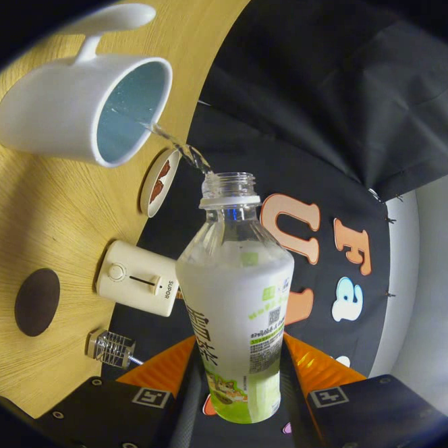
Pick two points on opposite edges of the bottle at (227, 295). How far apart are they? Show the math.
True size ≈ 4.9 cm
Edge pixels: (181, 291), (287, 302)
Size in pixels = √((287 − 181)² + (302 − 291)²) = 107 px
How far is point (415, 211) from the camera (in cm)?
208.1
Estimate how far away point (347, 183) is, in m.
1.07
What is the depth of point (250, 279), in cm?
8.4
